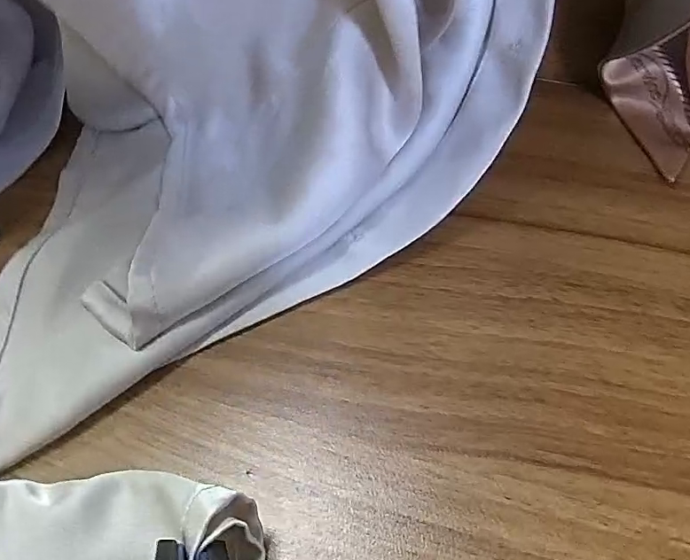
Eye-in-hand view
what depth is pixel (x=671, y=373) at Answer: About 180 millimetres
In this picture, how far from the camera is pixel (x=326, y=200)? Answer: About 219 millimetres
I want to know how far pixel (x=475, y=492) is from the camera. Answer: About 167 millimetres
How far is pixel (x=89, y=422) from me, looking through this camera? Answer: About 196 millimetres
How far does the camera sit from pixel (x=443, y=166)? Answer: About 229 millimetres
